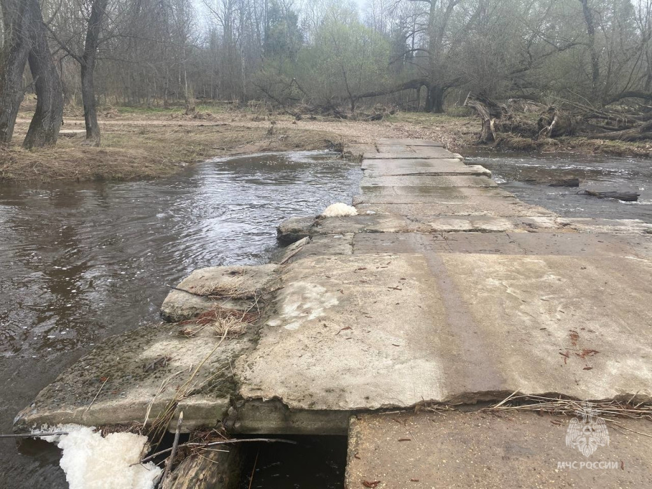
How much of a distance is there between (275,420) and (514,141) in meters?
14.0

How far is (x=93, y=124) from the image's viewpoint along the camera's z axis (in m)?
11.5

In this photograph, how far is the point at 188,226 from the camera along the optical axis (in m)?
5.91

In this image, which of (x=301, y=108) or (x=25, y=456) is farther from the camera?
(x=301, y=108)

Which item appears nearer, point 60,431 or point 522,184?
point 60,431

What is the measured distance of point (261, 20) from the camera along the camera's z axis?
35.1m

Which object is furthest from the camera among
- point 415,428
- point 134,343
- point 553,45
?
point 553,45

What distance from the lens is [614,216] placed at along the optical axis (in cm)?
618

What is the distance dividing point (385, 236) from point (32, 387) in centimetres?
300

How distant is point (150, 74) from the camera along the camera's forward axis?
25.1m

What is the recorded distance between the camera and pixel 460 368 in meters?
2.10

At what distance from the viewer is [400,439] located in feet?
5.73

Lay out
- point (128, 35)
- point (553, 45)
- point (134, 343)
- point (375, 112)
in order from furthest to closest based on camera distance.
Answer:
point (375, 112)
point (553, 45)
point (128, 35)
point (134, 343)

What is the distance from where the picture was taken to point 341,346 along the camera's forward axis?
230cm

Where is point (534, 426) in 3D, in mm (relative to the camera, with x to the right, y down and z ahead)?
(847, 738, 1794)

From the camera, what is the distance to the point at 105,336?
122 inches

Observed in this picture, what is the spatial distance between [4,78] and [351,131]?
10.7 m

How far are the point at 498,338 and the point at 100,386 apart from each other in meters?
2.04

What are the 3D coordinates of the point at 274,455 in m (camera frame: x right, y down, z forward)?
(-0.24, 0.99, 2.07)

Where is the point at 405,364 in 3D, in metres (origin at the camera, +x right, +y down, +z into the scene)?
(0.39, 0.58, 2.14)

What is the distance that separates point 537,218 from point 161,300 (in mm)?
4021

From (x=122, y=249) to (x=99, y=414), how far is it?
3.24 m
